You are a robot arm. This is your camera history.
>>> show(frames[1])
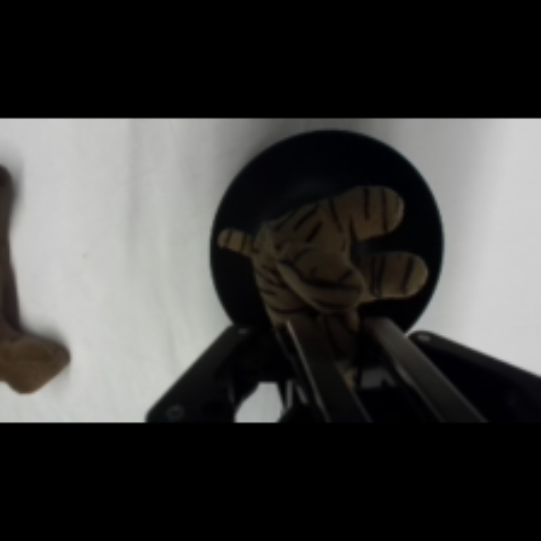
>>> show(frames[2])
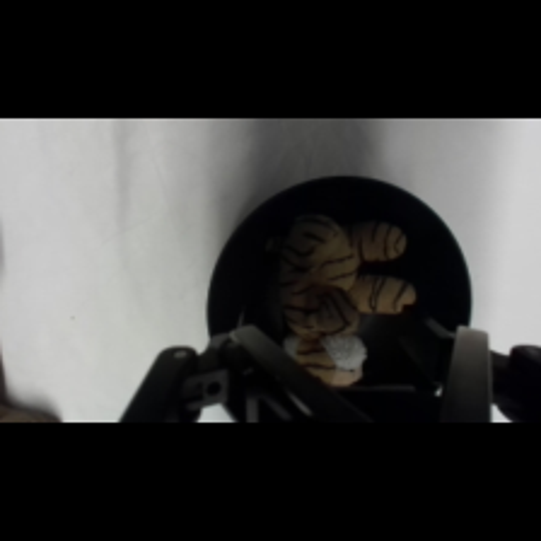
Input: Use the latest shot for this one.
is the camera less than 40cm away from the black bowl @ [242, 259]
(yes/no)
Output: Yes
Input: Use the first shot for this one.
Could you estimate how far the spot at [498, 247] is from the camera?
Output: 28.4cm
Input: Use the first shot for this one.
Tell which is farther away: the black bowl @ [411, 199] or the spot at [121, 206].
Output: The spot at [121, 206]
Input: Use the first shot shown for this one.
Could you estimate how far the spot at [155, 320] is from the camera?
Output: 27.9cm
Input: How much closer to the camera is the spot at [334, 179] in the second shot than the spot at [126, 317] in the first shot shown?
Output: 10.2cm
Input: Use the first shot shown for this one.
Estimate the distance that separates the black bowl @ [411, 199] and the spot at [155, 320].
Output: 24.6cm
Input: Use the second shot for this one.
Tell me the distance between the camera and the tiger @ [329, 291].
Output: 18.9cm
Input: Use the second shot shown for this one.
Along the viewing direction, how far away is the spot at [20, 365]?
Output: 24.7cm
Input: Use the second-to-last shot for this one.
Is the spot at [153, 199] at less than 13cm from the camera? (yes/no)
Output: No
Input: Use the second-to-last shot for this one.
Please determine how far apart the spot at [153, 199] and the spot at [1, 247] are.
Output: 14.2cm
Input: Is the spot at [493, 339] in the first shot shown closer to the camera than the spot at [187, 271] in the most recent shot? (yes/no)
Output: No
